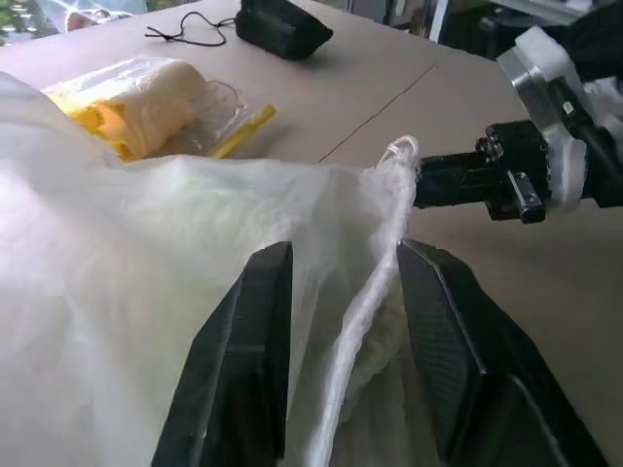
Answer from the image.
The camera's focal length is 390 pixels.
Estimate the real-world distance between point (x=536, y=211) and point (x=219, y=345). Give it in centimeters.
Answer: Approximately 19.9 cm.
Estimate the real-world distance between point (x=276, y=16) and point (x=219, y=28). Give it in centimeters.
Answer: Approximately 11.5 cm.
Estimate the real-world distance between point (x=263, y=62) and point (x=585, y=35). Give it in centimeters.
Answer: Approximately 38.7 cm.
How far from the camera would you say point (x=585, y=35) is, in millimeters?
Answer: It's roughly 207 mm from the lens.
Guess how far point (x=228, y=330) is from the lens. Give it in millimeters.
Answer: About 66 mm.
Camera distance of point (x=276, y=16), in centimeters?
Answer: Roughly 51.3 cm from the viewpoint.
